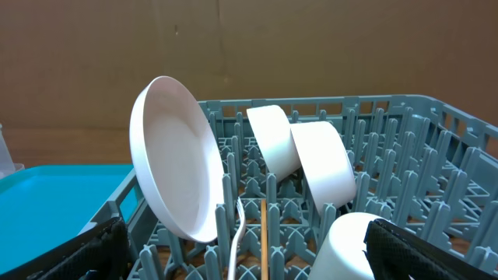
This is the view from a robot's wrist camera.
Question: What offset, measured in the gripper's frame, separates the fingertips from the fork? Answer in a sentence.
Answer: From the current fingertip position, the fork is reached by moving 0.9 cm left, 13.5 cm down and 13.2 cm forward.

